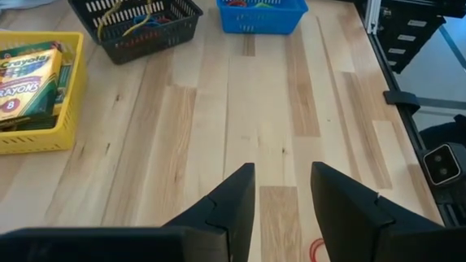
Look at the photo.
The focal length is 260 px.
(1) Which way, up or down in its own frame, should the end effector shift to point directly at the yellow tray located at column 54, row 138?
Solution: down
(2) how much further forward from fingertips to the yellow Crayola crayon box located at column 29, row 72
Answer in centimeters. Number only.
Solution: 20.5
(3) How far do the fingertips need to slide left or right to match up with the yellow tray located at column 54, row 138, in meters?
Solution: left: 0.224
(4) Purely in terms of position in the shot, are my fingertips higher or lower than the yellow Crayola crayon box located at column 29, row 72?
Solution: lower
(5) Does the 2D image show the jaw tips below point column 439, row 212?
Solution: no
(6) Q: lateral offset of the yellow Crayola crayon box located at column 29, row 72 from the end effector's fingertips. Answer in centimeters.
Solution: left: 27.7
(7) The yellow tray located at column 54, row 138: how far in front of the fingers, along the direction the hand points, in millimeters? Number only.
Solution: 152
